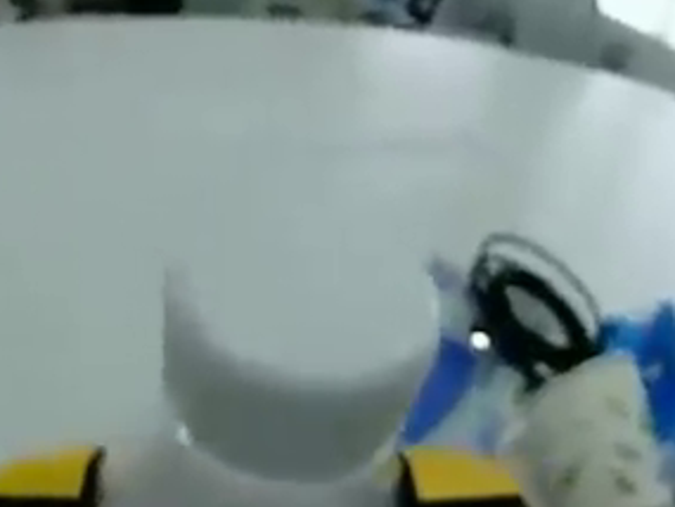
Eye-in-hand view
Question: Estimate depth: the table at (55, 209).
Answer: Around 333 mm

Question: What distance is there between the table at (55, 209) and the point at (72, 441)?
Answer: Around 203 mm

Question: Depth of the point at (183, 31) from the viewer?
Answer: Around 807 mm

Question: how far apart the point at (569, 67) and the point at (219, 76)
Answer: Around 1191 mm

